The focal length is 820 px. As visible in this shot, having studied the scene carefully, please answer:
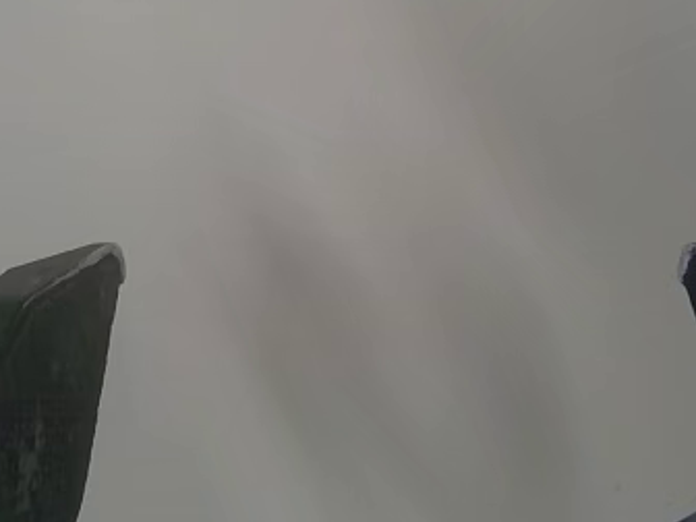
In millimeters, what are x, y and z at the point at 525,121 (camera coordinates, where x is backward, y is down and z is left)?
(-152, -26, -33)

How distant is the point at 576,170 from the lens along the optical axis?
0.492ft

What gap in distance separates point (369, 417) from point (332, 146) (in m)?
0.053

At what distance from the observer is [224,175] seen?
0.160m

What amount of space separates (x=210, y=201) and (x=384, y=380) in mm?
48

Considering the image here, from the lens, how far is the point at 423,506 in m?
0.161

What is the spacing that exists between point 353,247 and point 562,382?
0.151 feet

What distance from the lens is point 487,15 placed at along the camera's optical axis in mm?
152

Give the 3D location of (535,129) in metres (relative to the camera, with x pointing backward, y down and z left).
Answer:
(-0.151, -0.025, -0.035)

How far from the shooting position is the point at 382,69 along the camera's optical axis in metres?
0.157

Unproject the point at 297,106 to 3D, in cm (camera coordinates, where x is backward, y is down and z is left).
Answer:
(-15.9, -3.1, 1.0)

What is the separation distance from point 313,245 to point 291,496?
0.160 ft

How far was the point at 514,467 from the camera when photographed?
6.14 inches

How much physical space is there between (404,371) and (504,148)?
4.6cm

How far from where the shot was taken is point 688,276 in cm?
10.0

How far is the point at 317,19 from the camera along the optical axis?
0.158 meters

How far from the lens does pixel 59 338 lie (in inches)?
3.07
